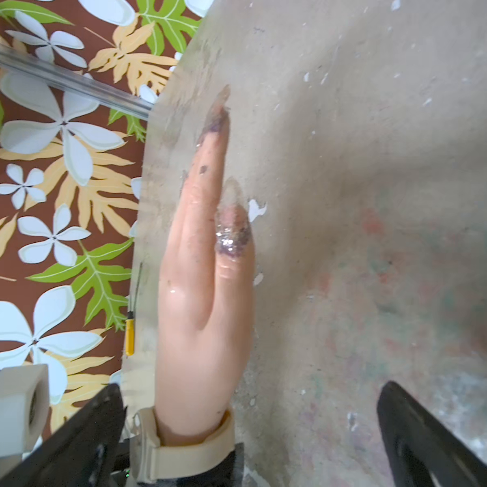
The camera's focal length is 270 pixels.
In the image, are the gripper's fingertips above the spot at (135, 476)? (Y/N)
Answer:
Y.
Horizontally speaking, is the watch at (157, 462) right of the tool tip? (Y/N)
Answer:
N
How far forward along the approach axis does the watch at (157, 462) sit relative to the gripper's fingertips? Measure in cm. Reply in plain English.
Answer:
To be level with the watch at (157, 462), the gripper must still advance 1.5 cm.
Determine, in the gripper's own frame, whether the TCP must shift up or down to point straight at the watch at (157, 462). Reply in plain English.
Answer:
For pointing at the watch at (157, 462), the required vertical shift in the gripper frame is down.
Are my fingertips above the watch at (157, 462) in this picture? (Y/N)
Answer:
Y.
